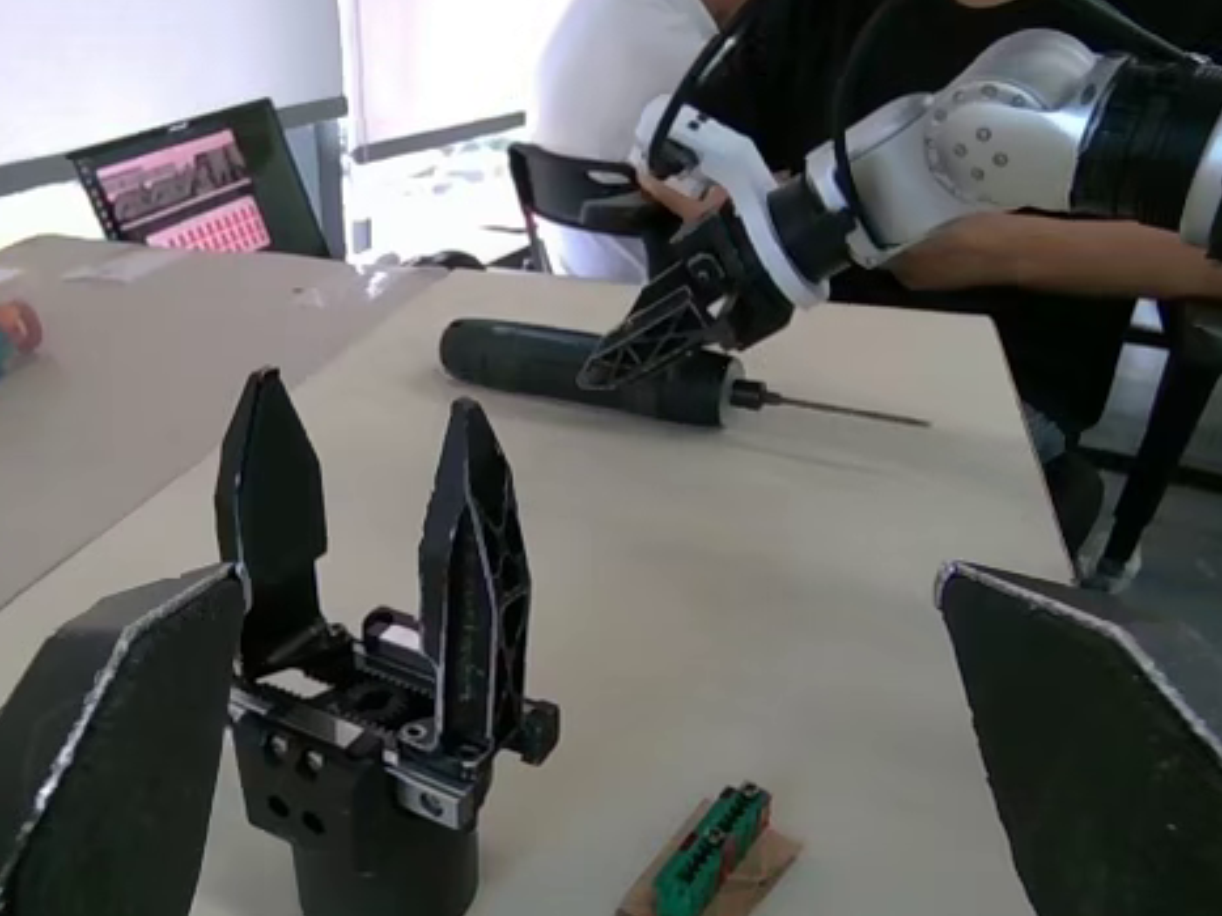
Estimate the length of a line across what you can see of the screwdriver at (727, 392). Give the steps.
Real size ≈ 27.5 cm
Endpoints: (439, 350), (928, 422)
Size in pixels = sqrt((928 - 439)^2 + (422 - 350)^2) = 494 px
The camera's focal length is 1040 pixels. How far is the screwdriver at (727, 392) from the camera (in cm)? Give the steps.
Depth = focal length * real size / size in pixels = 1040 * 27.5 / 494 = 57.9 cm
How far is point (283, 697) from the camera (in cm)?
24.6
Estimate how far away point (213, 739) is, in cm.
9.1
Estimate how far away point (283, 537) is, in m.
0.242
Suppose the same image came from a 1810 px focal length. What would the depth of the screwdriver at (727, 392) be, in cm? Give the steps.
Depth = focal length * real size / size in pixels = 1810 * 27.5 / 494 = 100.8 cm
